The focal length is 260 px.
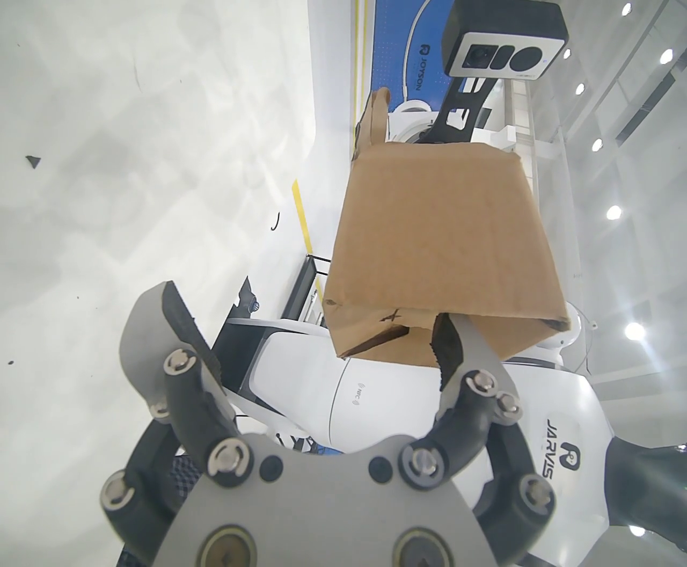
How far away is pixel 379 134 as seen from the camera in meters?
0.154

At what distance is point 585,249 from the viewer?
3.790 metres

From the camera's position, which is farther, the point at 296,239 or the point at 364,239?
the point at 296,239

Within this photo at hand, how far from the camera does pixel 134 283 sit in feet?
0.759

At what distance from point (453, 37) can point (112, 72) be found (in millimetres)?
224

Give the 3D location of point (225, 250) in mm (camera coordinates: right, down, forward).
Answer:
(-145, -53, 362)

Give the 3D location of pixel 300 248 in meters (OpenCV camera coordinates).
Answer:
(-0.264, -0.378, 2.437)

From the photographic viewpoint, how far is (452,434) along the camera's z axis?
0.064 meters

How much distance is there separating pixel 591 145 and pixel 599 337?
10.763 feet

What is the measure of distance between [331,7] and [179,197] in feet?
8.019

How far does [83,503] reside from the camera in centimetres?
21.8

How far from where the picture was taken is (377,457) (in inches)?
2.40

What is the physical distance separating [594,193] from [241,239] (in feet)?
18.968

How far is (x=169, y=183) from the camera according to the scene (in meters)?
0.238

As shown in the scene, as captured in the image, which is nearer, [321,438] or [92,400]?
[92,400]

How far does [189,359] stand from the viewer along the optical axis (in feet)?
0.251

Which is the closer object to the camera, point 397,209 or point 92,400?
point 397,209

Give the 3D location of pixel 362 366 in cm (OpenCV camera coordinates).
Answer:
(6.4, 15.0, 48.9)

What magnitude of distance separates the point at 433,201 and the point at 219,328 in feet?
1.245

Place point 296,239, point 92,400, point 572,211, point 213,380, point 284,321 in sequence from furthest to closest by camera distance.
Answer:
point 572,211 > point 296,239 > point 284,321 > point 92,400 > point 213,380

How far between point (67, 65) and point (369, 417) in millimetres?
524

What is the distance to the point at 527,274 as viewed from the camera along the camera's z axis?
0.088 metres

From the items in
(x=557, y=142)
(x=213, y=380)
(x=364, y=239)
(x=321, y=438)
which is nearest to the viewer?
(x=213, y=380)
